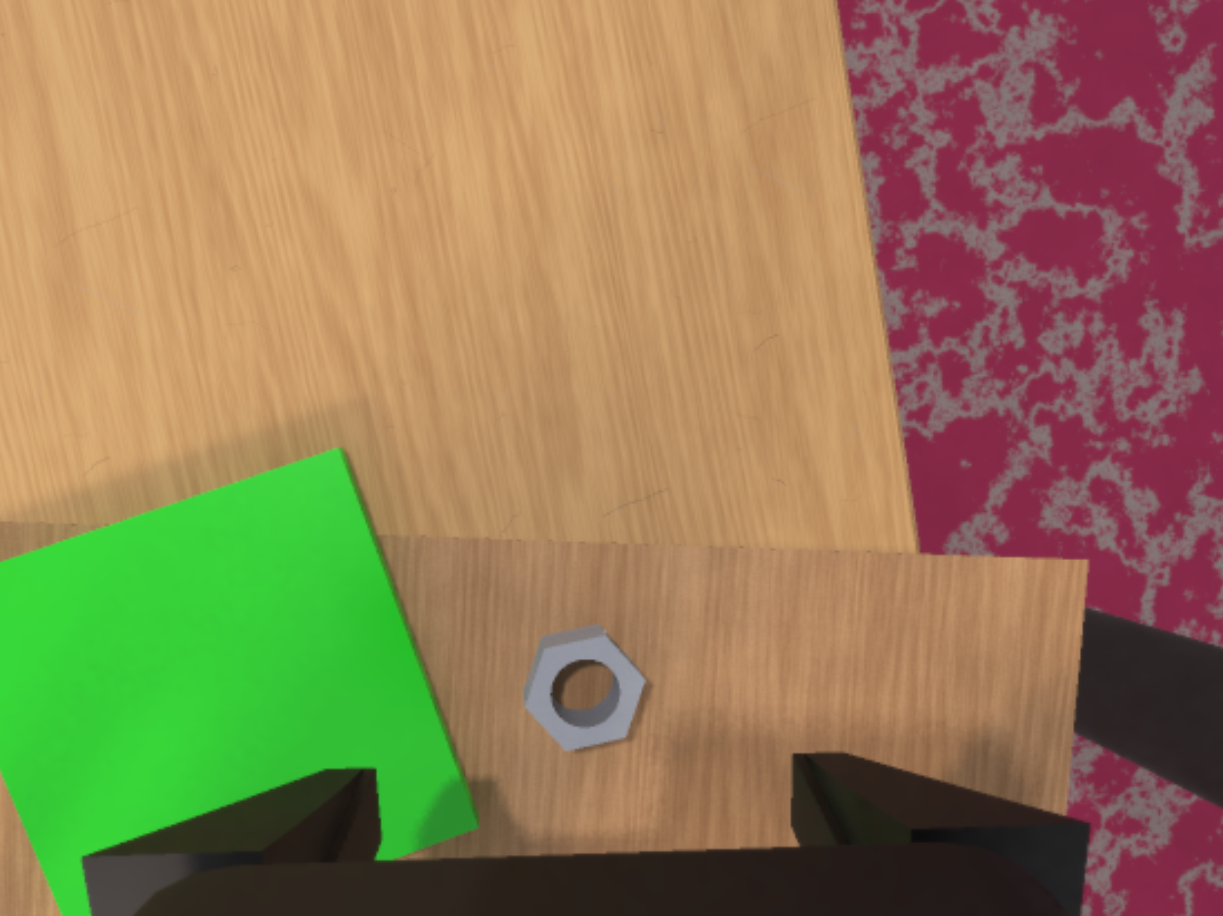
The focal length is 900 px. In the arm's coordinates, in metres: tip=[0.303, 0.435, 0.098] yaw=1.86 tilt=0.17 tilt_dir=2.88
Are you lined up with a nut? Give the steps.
Nut: at (598, 716)
Going straight down, the gripper lands at: (553, 669)
Offset right in the picture: about 0.010 m
Offset up in the picture: about -0.010 m
Picture right, in the arm's axes = (cos(yaw), sin(yaw)) = (cos(1.86), sin(1.86)) = (-0.285, 0.958)
Picture up, in the arm's axes = (-sin(yaw), cos(yaw)) = (-0.958, -0.285)
Move = offset right * picture right + offset up * picture up = 0.010 * (-0.285, 0.958) + (-0.010) * (-0.958, -0.285) = (0.007, 0.012) m
Target = tip + move = (0.303, 0.435) + (0.007, 0.012) = (0.310, 0.447) m
Distance to move = sqrt(0.007^2 + 0.012^2) = 0.014 m
Lined up (within 0.02 m)? 0.014 < 0.02, so yes
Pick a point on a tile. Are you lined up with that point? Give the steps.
Tile: at (201, 671)
Going straight down, the gripper lands at: (553, 669)
Offset right in the picture: about -0.084 m
Offset up in the picture: about 0.006 m
Picture right, in the arm's axes = (cos(yaw), sin(yaw)) = (cos(1.86), sin(1.86)) = (-0.285, 0.958)
Picture up, in the arm's axes = (-sin(yaw), cos(yaw)) = (-0.958, -0.285)
Move = offset right * picture right + offset up * picture up = -0.084 * (-0.285, 0.958) + 0.006 * (-0.958, -0.285) = (0.018, -0.082) m
Target = tip + move = (0.303, 0.435) + (0.018, -0.082) = (0.321, 0.353) m
Distance to move = sqrt(0.018^2 + (-0.082)^2) = 0.084 m
Lined up (within 0.02 m)? 0.084 >= 0.02, so no
